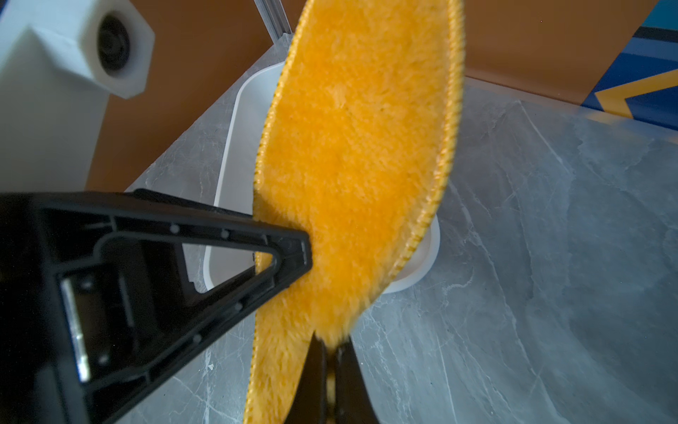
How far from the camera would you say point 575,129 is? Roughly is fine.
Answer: 29 cm
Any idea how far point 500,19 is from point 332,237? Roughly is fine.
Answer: 39 cm
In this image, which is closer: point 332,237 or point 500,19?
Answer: Point 332,237
